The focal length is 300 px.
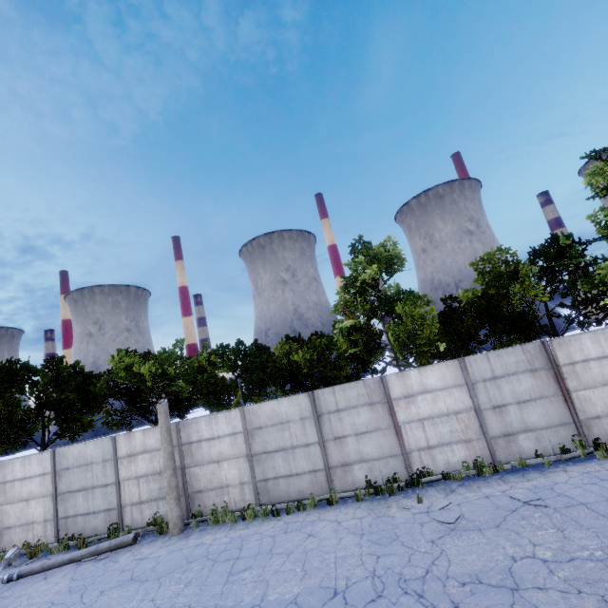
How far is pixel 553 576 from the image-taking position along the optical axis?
5.55m

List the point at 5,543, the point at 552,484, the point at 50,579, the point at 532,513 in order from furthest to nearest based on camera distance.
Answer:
the point at 5,543 > the point at 50,579 > the point at 552,484 > the point at 532,513

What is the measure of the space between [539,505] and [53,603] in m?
13.2

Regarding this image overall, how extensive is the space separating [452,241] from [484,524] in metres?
82.1

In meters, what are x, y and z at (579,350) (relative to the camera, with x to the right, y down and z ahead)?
(9.51, 1.59, 10.48)

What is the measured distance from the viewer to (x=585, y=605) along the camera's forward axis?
487cm

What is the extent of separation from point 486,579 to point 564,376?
7681mm

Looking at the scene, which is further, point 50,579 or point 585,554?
point 50,579

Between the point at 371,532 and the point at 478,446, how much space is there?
5.08m

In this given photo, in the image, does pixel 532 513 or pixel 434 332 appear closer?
pixel 532 513

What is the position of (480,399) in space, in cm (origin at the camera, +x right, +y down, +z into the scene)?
(633, 343, 1092)

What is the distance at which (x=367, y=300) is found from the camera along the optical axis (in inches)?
607

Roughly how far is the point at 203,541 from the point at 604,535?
10613mm

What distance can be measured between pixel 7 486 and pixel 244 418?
1143cm

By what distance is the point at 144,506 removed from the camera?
40.4 ft

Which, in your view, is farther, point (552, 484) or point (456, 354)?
point (456, 354)

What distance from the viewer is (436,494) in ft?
31.1

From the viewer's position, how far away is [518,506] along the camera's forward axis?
788 cm

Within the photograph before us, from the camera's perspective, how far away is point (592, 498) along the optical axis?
753 cm

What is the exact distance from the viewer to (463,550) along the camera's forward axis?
6.75m

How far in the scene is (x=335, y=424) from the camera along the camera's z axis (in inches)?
461

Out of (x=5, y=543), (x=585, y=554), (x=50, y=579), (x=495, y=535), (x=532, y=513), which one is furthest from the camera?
(x=5, y=543)

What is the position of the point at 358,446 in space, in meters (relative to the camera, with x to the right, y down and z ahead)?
(2.05, 5.33, 11.41)
